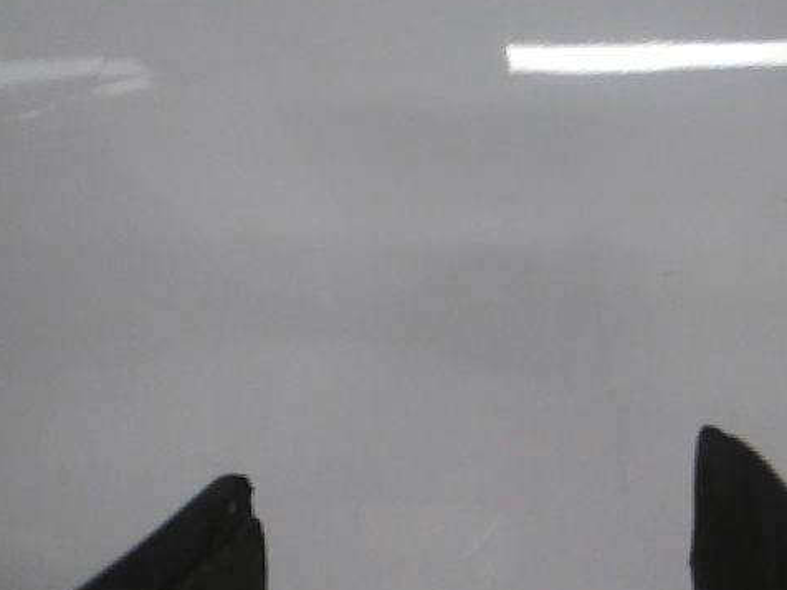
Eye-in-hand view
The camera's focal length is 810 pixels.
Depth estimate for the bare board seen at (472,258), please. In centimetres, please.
Approximately 35.0 cm.
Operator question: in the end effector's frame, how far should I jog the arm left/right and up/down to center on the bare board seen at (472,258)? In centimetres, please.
You'd move 0.2 cm left and 3.3 cm down.
